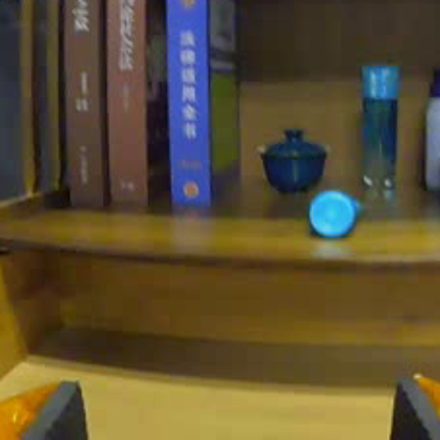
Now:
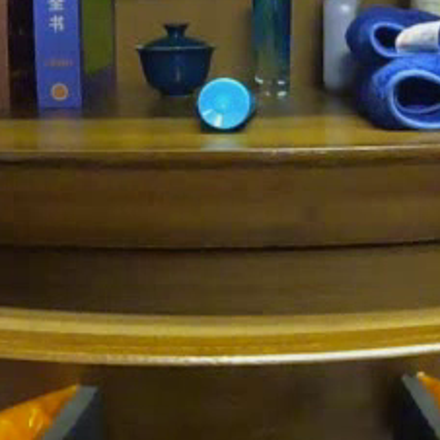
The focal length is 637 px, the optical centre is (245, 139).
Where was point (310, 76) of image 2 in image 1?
[414, 177]
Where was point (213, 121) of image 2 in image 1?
[322, 229]
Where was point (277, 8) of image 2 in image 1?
[384, 117]
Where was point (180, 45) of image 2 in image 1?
[297, 151]
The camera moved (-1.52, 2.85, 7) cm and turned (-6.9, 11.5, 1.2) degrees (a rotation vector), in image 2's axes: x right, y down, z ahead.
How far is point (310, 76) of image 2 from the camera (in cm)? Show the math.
Same point in image 1: (414, 177)
Lens distortion: too large to triangulate
Depth by eye ≈ 62.2 cm
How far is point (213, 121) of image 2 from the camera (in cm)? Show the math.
Same point in image 1: (322, 229)
Lens distortion: too large to triangulate
Depth by eye ≈ 36.4 cm
